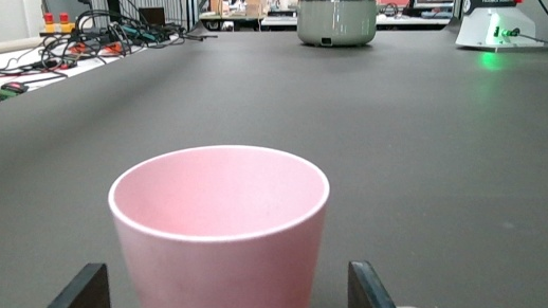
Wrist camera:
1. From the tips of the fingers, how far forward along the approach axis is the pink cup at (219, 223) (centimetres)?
1.9 cm
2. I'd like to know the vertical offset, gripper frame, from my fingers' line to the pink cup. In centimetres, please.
up by 2.2 cm
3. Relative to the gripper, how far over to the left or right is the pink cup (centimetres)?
left by 0.6 cm
